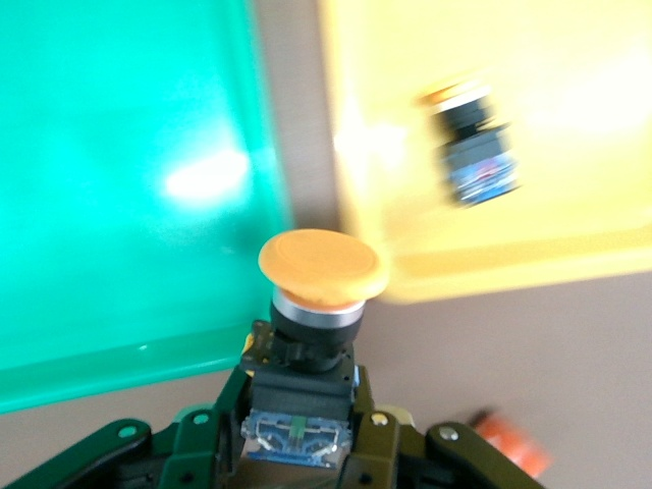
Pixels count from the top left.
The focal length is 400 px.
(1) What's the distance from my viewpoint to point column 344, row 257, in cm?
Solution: about 13.7 centimetres
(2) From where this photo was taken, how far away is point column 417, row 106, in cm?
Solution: about 25.9 centimetres
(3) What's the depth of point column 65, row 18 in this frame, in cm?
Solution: about 23.2 centimetres
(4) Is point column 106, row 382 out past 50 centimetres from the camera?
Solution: no
